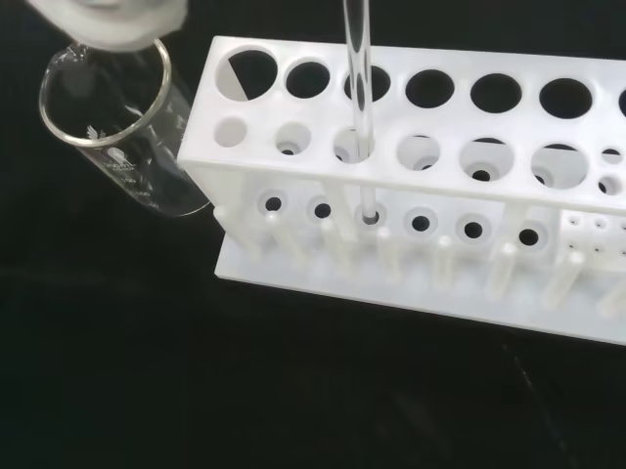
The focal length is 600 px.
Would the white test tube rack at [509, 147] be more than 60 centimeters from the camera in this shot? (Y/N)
N

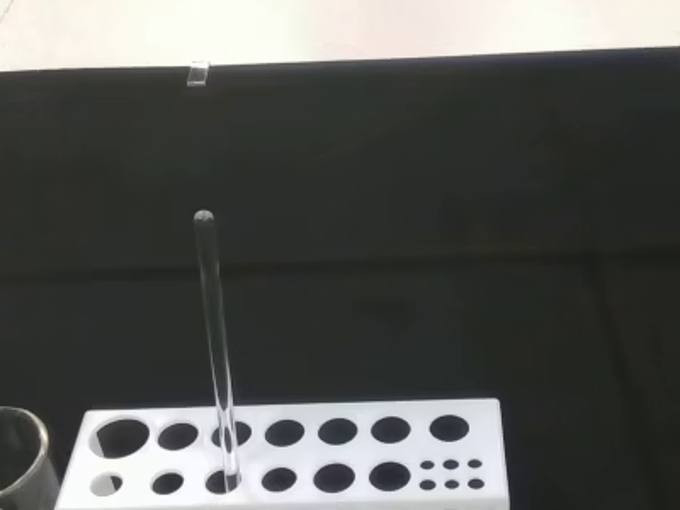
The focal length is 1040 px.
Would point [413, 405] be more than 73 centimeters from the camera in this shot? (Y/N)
N

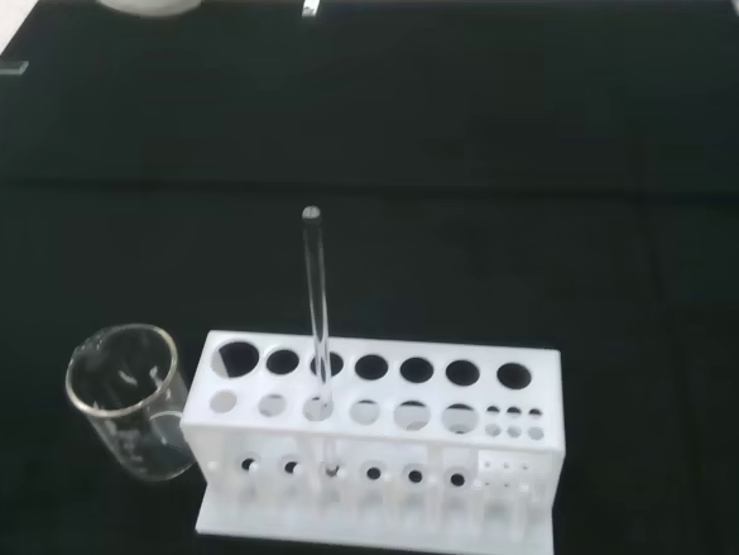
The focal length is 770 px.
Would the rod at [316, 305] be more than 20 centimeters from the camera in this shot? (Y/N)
Y

